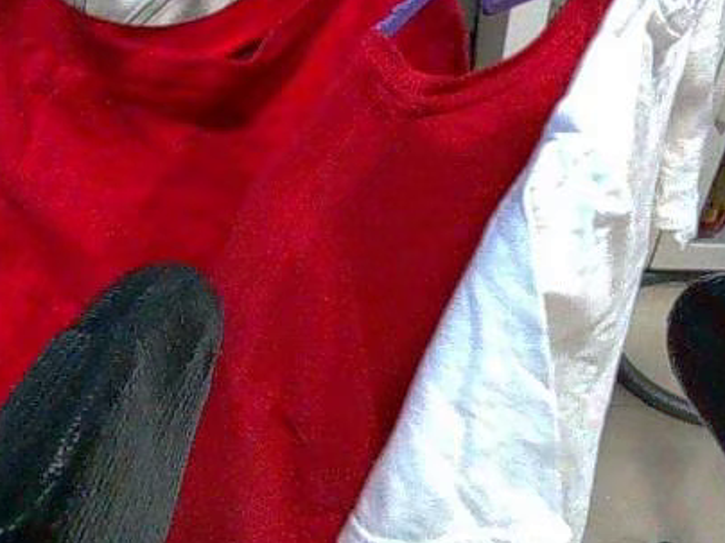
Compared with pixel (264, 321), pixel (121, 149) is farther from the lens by 5 cm.
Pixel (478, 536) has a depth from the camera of 27 cm.
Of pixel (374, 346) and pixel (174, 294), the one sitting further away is pixel (374, 346).
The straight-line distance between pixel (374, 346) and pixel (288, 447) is 5 cm.
